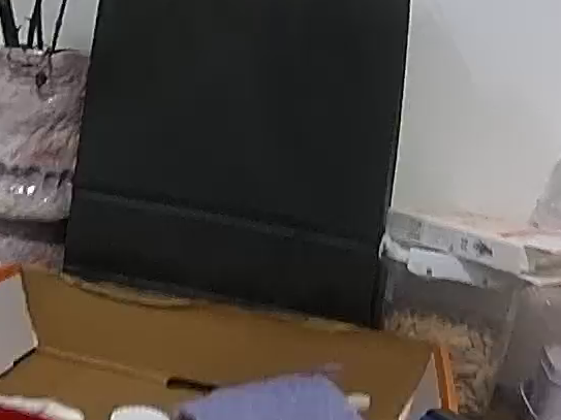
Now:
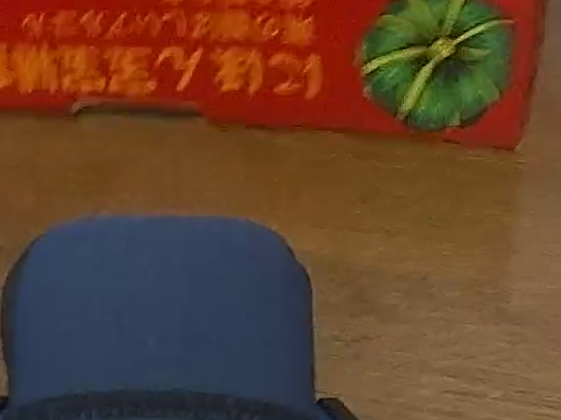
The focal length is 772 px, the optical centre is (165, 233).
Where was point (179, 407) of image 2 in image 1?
out of view
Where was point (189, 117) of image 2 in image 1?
out of view
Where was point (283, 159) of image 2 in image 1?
out of view
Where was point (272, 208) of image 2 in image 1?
out of view
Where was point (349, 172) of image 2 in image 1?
out of view
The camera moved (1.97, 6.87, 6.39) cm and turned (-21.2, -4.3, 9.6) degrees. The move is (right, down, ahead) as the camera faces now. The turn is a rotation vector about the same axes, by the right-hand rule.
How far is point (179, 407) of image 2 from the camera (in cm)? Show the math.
In image 1: out of view, so can't triangulate
Depth by eye ≈ 11.8 cm
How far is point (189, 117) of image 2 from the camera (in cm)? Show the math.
In image 1: out of view, so can't triangulate
Depth by eye ≈ 33.1 cm
